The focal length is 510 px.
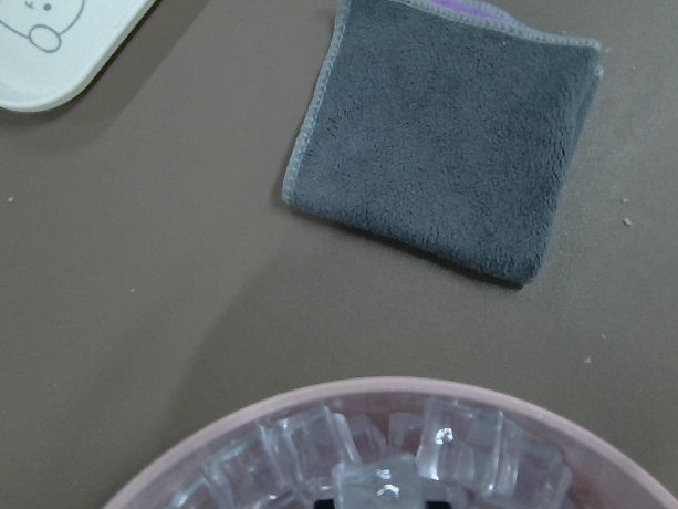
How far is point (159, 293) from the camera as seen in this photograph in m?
0.237

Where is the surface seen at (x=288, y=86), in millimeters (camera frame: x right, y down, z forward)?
(-25, -83, 254)

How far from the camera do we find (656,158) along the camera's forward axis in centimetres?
24.8

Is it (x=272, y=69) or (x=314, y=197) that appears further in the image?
(x=272, y=69)

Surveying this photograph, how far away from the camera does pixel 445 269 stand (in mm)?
239

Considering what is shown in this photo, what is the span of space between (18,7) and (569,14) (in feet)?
0.924

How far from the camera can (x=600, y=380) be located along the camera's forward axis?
0.759ft

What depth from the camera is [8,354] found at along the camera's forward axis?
23.1 cm

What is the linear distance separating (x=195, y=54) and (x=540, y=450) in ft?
0.763

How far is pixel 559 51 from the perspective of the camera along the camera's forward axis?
0.246 metres

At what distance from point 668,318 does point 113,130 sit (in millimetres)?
278

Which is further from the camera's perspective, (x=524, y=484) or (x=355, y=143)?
(x=355, y=143)

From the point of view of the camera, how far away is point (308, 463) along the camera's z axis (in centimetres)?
17.3

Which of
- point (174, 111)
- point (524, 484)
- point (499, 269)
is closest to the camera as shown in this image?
point (524, 484)

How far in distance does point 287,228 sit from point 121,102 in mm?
105

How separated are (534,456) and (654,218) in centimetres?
14.1

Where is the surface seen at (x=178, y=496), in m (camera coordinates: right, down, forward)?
(-0.054, 0.082, 0.173)

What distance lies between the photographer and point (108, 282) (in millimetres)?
237

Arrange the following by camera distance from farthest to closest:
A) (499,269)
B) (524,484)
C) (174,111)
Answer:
(174,111) > (499,269) > (524,484)

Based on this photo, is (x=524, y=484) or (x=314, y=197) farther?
(x=314, y=197)

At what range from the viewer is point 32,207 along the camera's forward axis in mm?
243

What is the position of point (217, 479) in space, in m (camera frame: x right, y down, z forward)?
(-0.041, 0.076, 0.174)

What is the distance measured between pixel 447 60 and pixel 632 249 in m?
0.126
